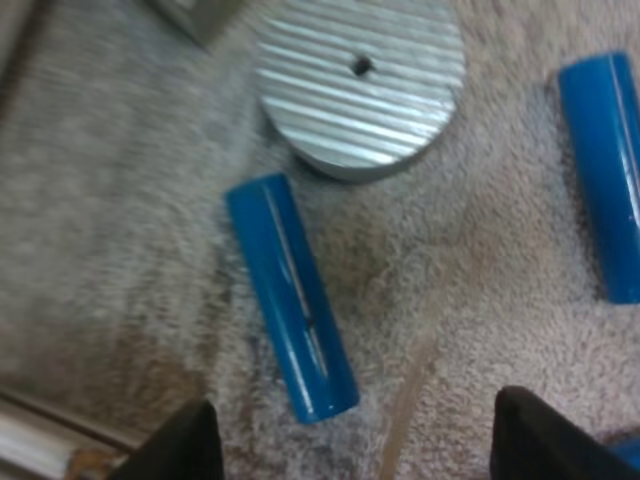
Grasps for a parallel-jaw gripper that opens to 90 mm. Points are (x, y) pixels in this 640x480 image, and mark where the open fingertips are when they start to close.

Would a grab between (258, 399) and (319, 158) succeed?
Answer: No

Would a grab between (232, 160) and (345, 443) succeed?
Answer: Yes

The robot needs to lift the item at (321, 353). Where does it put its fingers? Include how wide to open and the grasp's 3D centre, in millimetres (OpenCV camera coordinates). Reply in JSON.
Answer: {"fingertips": [[224, 320], [365, 272]], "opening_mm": 41, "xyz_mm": [-10, 12, 166]}

